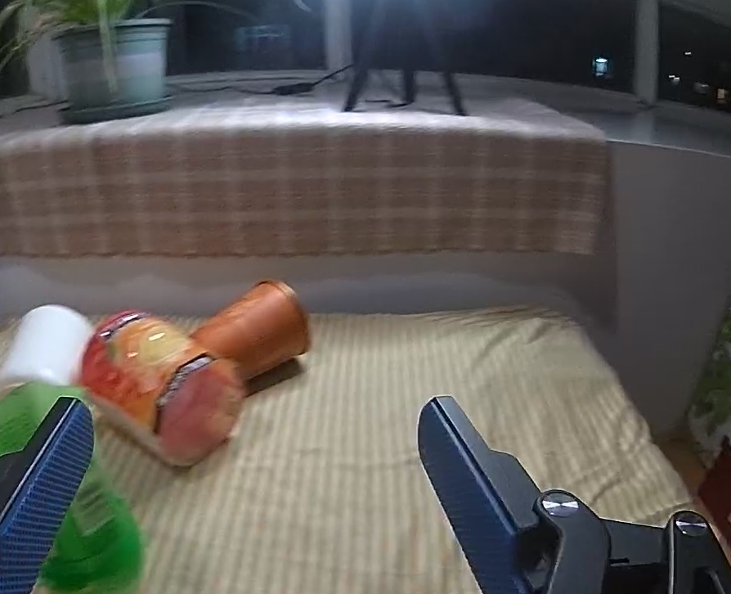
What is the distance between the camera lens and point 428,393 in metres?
0.400

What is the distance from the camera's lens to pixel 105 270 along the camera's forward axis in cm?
48.0

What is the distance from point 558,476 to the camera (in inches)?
12.44

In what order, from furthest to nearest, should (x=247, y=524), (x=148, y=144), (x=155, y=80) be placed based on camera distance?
(x=155, y=80) → (x=148, y=144) → (x=247, y=524)

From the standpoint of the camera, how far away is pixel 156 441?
282 mm

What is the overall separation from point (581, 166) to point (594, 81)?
963mm

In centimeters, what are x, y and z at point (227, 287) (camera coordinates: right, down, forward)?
(-14.1, -0.9, 50.3)

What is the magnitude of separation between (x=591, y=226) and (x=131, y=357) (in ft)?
1.496

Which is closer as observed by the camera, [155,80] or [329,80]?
[155,80]

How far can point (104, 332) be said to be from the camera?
0.309 meters

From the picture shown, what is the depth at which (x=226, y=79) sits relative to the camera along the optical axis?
3.620 feet

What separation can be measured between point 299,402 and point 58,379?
18.2cm

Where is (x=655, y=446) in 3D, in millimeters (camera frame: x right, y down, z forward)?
(239, 119, 345)

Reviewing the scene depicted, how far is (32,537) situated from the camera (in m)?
0.070

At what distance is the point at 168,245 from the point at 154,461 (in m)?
0.237

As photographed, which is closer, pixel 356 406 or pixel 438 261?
pixel 356 406

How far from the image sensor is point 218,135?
17.00 inches

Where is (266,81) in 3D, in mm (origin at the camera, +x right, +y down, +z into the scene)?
(-221, -512, 1102)

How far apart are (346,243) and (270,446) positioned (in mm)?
224

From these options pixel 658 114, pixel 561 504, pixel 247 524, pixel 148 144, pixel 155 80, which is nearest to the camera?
pixel 561 504

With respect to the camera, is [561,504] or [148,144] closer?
[561,504]

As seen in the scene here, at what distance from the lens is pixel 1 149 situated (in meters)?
0.405

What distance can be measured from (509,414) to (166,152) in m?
0.379
